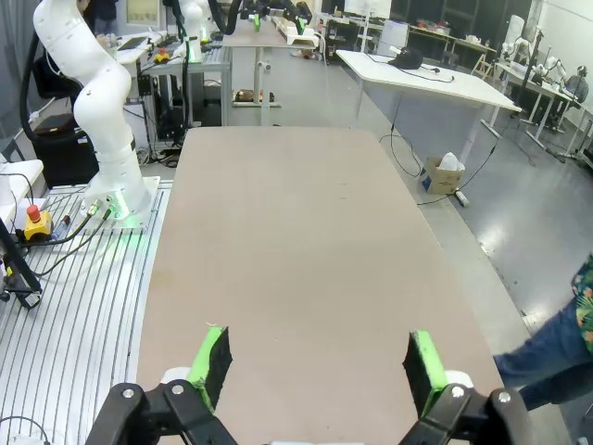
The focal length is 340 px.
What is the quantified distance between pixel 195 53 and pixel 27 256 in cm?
182.1

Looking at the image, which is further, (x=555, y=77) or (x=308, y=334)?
(x=555, y=77)

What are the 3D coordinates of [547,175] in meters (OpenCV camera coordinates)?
(2.859, -0.650, 2.959)

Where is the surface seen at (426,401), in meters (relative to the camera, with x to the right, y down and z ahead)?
(0.042, 0.055, 0.092)

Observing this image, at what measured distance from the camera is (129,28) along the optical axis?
2675mm

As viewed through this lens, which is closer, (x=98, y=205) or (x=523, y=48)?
(x=98, y=205)

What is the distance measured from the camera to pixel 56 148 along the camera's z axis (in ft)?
6.044

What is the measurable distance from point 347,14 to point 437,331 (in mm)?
5627

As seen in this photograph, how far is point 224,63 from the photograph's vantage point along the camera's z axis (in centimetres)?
205.1

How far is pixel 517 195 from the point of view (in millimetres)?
2555

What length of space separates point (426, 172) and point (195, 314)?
2307mm

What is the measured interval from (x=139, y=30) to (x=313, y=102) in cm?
205.3

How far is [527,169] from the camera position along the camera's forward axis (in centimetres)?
298.1

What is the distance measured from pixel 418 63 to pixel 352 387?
2037mm

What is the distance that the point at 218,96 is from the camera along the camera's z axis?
9.019 feet

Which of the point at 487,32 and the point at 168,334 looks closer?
the point at 168,334

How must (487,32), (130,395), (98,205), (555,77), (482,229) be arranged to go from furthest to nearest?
(487,32)
(555,77)
(482,229)
(98,205)
(130,395)

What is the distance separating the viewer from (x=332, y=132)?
103.3 centimetres

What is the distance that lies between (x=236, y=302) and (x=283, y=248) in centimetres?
15.4

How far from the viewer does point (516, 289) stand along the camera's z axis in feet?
5.787

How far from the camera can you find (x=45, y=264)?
28.23 inches

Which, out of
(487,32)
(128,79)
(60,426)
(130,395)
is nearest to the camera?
(130,395)

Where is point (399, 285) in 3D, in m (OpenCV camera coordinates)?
(0.200, 0.100, 0.609)
